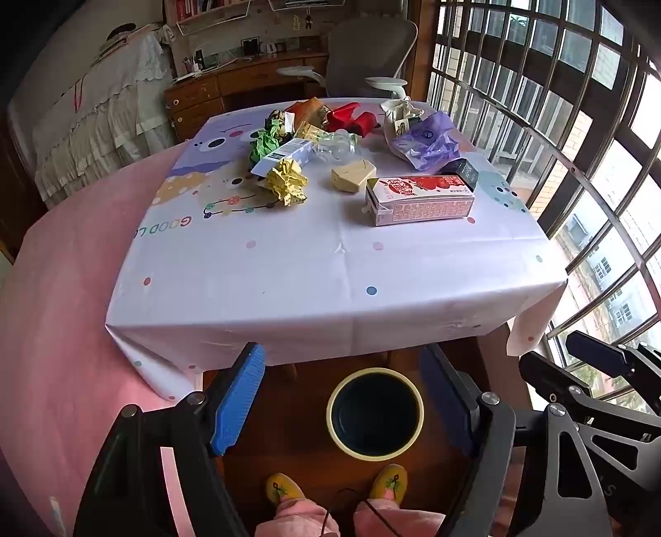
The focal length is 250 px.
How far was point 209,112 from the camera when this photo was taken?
1.184 meters

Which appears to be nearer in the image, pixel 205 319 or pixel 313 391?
pixel 205 319

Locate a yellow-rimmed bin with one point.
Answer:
(375, 414)

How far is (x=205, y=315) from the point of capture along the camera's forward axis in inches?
8.31

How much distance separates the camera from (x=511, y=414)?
0.061 m

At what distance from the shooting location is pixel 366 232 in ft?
0.843

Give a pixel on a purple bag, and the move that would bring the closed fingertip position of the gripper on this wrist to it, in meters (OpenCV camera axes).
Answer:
(429, 142), offset (0.128, -0.236, 0.180)

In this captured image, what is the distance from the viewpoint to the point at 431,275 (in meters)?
0.237

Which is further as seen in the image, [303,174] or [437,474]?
[437,474]

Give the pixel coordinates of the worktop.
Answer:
(288,264)

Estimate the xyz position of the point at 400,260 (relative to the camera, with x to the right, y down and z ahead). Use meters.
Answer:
(0.058, -0.021, 0.243)

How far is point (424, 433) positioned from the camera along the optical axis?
740 mm

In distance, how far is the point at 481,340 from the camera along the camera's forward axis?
2.676 feet

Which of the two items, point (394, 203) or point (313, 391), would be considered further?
point (313, 391)

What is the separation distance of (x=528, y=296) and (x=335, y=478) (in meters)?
0.802

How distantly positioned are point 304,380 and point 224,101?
1.624 metres

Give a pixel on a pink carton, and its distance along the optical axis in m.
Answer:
(419,199), 0.245 m

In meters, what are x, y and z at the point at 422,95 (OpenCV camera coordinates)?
(0.433, -0.990, 1.025)

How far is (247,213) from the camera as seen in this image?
268 millimetres

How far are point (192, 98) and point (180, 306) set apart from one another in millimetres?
1622

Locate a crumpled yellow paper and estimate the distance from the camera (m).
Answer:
[288, 180], 0.262 m

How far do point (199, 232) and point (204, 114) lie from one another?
1.549 meters
